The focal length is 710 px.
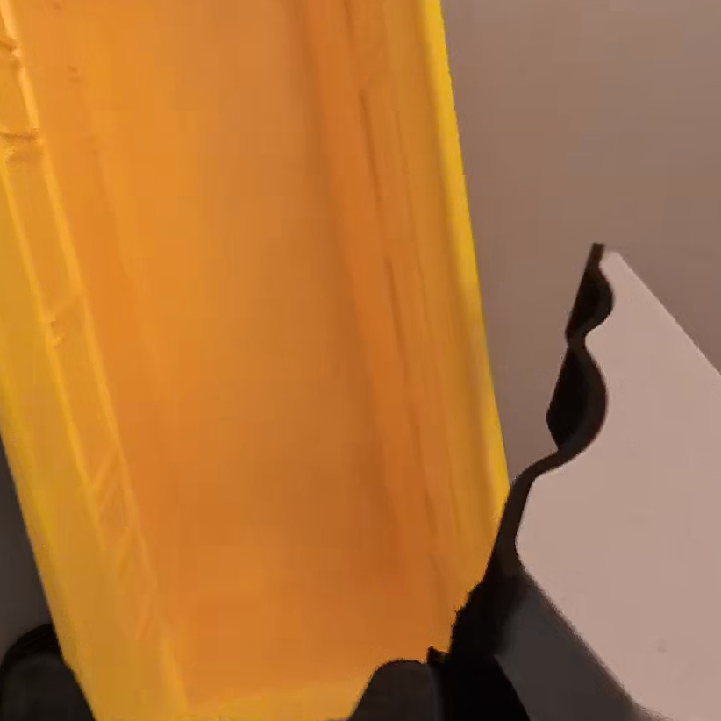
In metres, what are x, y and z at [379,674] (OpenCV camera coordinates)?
(0.001, 0.026, 0.065)

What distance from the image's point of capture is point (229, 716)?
244mm

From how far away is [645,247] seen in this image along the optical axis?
348 mm

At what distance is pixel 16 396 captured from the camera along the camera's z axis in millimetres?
152

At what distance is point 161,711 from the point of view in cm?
21.8

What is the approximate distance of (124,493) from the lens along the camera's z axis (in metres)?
0.209

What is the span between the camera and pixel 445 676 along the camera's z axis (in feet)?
0.750

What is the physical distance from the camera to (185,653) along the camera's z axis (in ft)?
0.837

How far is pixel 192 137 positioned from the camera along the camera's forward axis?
0.228 m

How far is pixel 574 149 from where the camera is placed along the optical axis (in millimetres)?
330
